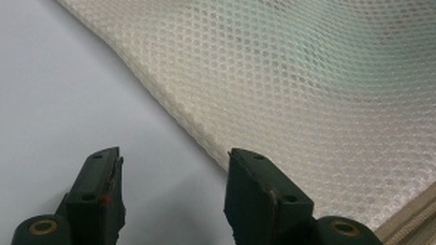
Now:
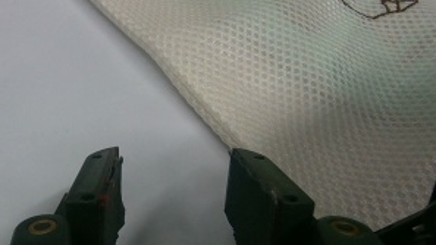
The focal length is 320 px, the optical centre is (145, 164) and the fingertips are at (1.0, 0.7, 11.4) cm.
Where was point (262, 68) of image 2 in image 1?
[228, 53]
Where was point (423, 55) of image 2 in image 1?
[400, 30]
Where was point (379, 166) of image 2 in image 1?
[357, 152]
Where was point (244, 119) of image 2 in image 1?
[210, 109]
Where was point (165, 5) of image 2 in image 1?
out of view
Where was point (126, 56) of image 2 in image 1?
[87, 49]
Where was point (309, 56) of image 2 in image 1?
[278, 37]
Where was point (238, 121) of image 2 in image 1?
[203, 111]
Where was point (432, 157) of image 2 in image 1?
[408, 139]
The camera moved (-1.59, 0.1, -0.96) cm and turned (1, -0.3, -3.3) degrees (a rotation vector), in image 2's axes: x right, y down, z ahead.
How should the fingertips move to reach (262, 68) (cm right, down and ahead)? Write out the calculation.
In image 1: (228, 53)
Lens distortion: small
Corrected for the turn = (228, 53) rotated by (-1, 0.3, 3.3) degrees = (235, 64)
Disparity in x = 235 - 262 = -27 px
Pixels from centre = 235 - 145 = 90 px
Depth = (focal length · move right - pixels from centre · move ahead) / disparity = (320 · (-1.59) - 90 · (-0.96)) / (-27) = (-508.8 - (-86.4)) / (-27) = -422.4 / (-27) = 15.6 cm
Right of the camera = (x - centre x) · depth / focal length = (262 - 145) · 15.6 / 320 = 5.7 cm
Down from the camera = (y - centre y) · depth / focal length = (68 - 164) · 15.6 / 320 = -4.7 cm
From the fingertips = (right, down, depth) - fingertips = (5.7, -4.7, 15.6) - (1.0, 0.7, 11.4) = (4.7, -5.4, 4.2) cm
Is that point where the fingertips would close? no
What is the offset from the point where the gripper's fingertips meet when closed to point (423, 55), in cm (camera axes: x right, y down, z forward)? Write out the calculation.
In image 1: (400, 30)
Lens distortion: small
Corrected for the turn = (400, 30) rotated by (-1, 0.3, 3.3) degrees = (408, 51)
Disparity in x = 408 - 423 = -15 px
Pixels from centre = 408 - 145 = 263 px
Depth = (focal length · move right - pixels from centre · move ahead) / disparity = (320 · (-1.59) - 263 · (-0.96)) / (-15) = (-508.8 - (-252.48)) / (-15) = -256.32 / (-15) = 17.1 cm
Right of the camera ≈ 15.0 cm
Down from the camera ≈ -5.9 cm
From the fingertips = (right, down, depth) - fingertips = (15.0, -5.9, 17.1) - (1.0, 0.7, 11.4) = (14.0, -6.6, 5.7) cm
Is that point where the fingertips would close? no
